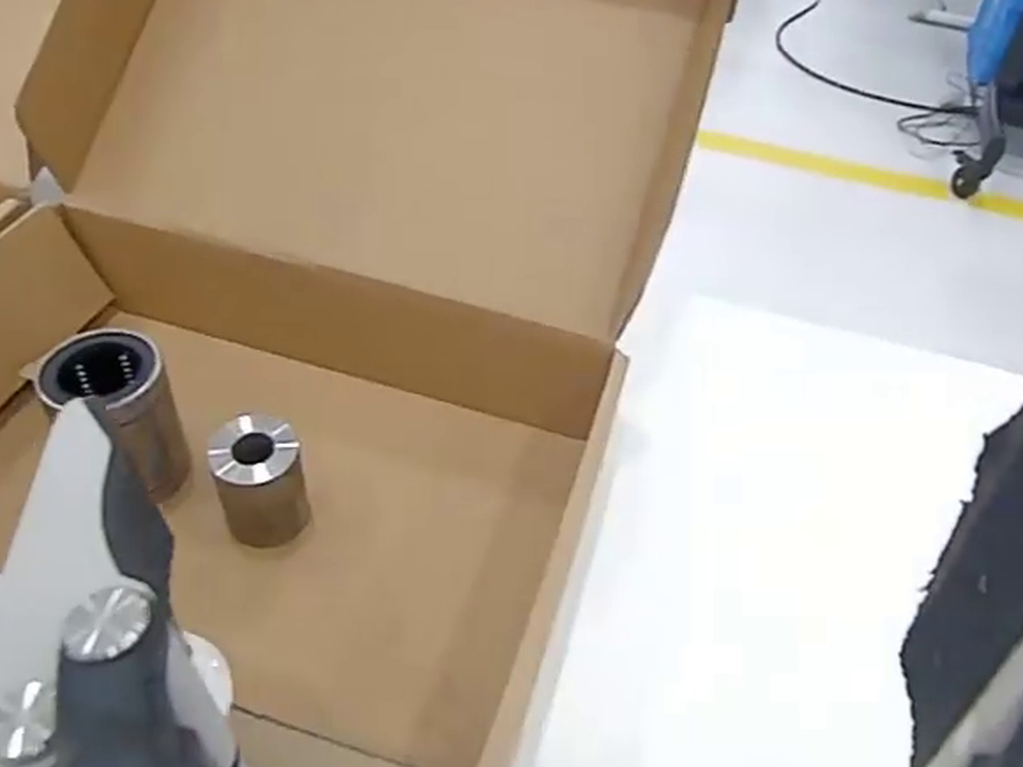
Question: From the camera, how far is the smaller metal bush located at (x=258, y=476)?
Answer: 0.354 meters

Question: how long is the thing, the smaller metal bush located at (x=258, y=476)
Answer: 0.062 meters

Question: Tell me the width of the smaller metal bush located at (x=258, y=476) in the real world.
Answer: 0.036 meters

